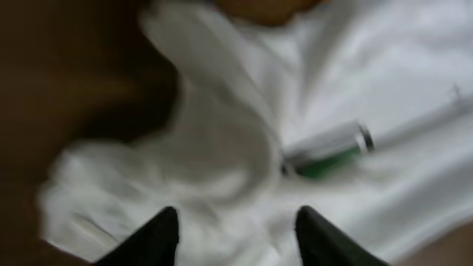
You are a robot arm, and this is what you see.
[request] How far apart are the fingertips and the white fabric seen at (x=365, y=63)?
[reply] Approximately 6 inches.
